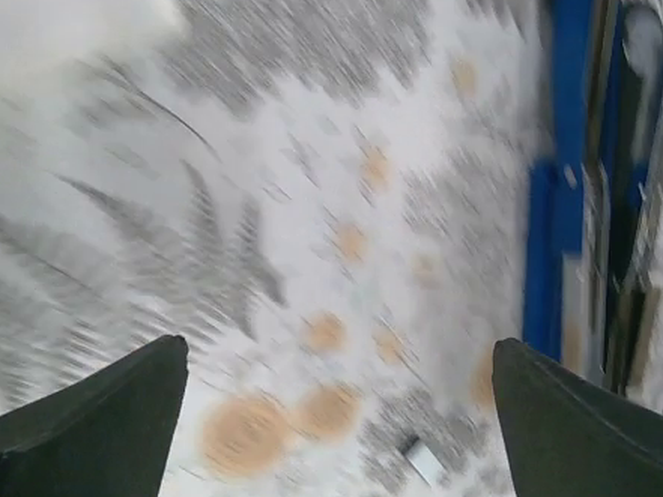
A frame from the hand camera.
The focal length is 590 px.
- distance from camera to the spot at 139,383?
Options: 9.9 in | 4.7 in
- 4.7 in
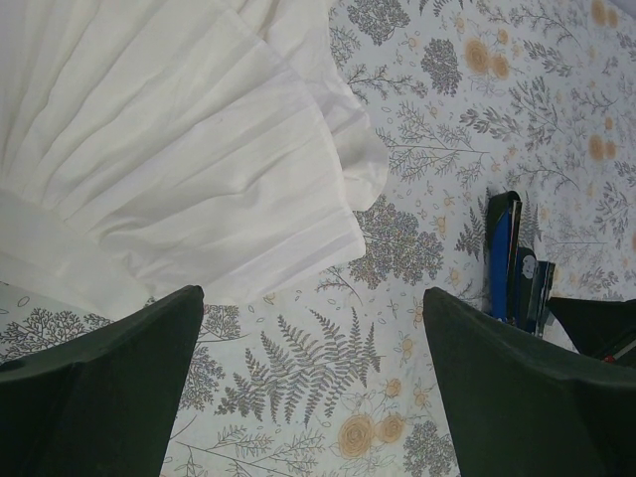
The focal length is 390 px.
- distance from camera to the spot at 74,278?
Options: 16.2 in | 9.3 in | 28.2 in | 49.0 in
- 9.3 in
